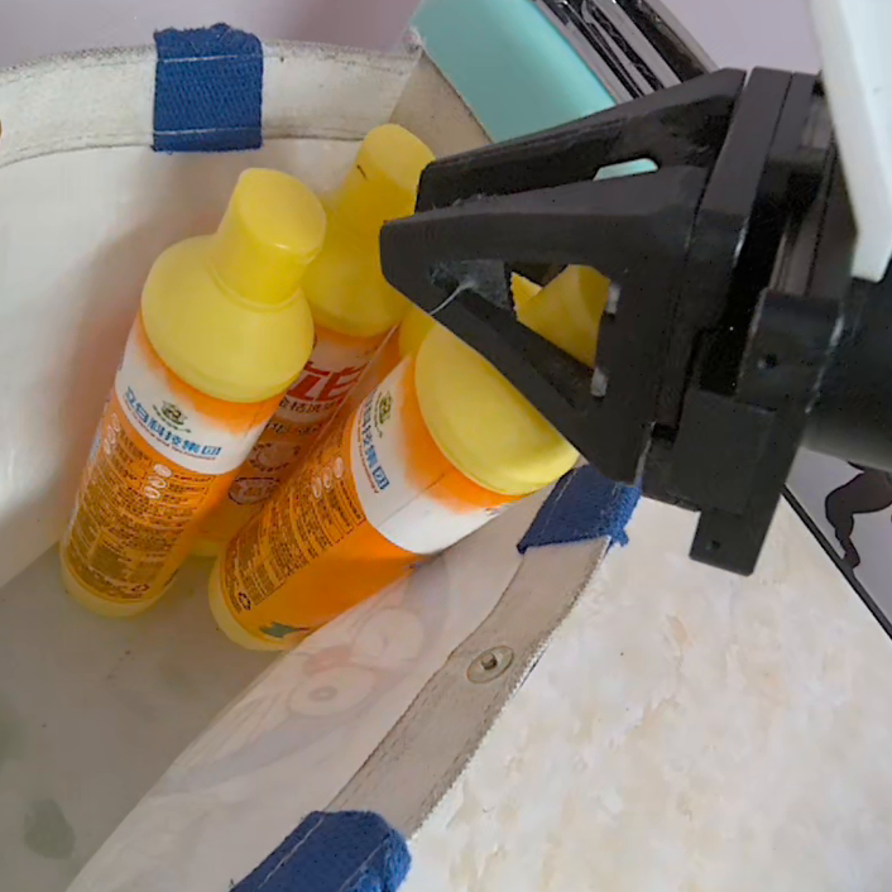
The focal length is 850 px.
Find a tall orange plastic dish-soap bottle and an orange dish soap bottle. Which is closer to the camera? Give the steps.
Tall orange plastic dish-soap bottle: pixel (223, 325), depth ≈ 25.7 cm
Orange dish soap bottle: pixel (441, 446), depth ≈ 23.2 cm
Comparison: 23.2 < 25.7
Closer to the camera: orange dish soap bottle
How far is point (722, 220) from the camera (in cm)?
15.5
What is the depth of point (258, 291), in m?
0.25
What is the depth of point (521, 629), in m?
0.26
